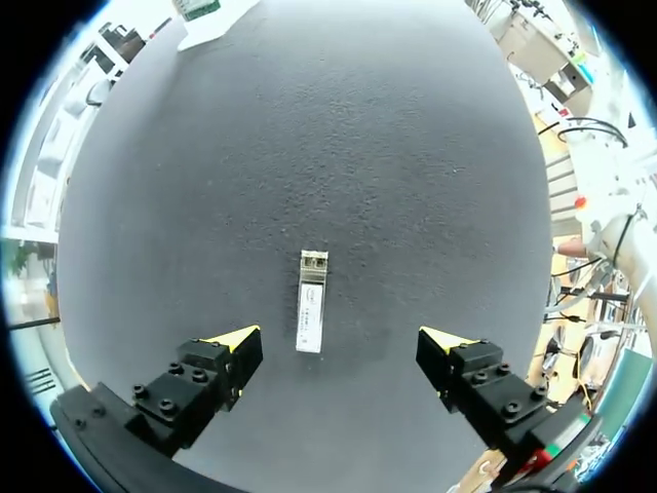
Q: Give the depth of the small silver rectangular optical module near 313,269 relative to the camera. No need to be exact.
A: It's roughly 11 cm from the lens.
